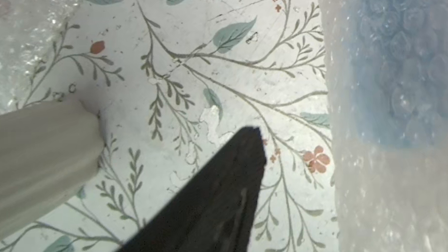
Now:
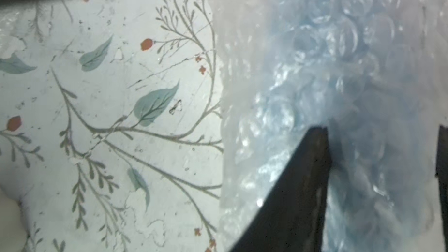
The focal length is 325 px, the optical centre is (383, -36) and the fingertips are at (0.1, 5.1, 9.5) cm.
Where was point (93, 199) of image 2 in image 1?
[169, 113]
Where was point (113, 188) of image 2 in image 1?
[189, 105]
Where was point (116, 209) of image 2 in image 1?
[190, 122]
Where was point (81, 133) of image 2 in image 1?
[162, 57]
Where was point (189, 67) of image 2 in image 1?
[266, 6]
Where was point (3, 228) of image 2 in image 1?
[80, 137]
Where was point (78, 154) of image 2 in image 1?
[158, 75]
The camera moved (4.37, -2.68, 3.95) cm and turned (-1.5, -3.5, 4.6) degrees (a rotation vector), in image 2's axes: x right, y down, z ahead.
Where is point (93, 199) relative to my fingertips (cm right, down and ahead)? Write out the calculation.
Match in image 1: (169, 113)
Lens distortion: small
With the camera's turn undone = (169, 113) rotated by (1.5, 3.5, -4.6) degrees = (210, 113)
Disparity in x = 210 − 93 = 117 px
Pixels from centre = 210 − 383 = -173 px
Depth = (focal length × move right − pixels from centre × move ahead) / disparity = (325 × 4.37 − (-173) × 3.95) / 117 = (1420.25 − (-683.35)) / 117 = 2103.6 / 117 = 18.0 cm
Right of the camera ≈ -16.2 cm
Down from the camera ≈ 12.2 cm
From the fingertips = (right, down, depth) − fingertips = (-16.2, 12.2, 18.0) − (0.1, 5.1, 9.5) = (-16.3, 7.1, 8.5) cm
Between the fingers? no
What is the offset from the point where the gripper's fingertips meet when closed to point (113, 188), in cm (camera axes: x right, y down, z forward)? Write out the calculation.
Match in image 1: (189, 105)
Lens distortion: small
With the camera's turn undone = (189, 105) rotated by (1.5, 3.5, -4.6) degrees = (228, 104)
Disparity in x = 228 − 113 = 115 px
Pixels from centre = 228 − 383 = -155 px
Depth = (focal length × move right − pixels from centre × move ahead) / disparity = (325 × 4.37 − (-155) × 3.95) / 115 = (1420.25 − (-612.25)) / 115 = 2032.5 / 115 = 17.7 cm
Right of the camera ≈ -14.8 cm
Down from the camera ≈ 11.5 cm
From the fingertips = (right, down, depth) − fingertips = (-14.8, 11.5, 17.7) − (0.1, 5.1, 9.5) = (-14.9, 6.4, 8.2) cm
Between the fingers? no
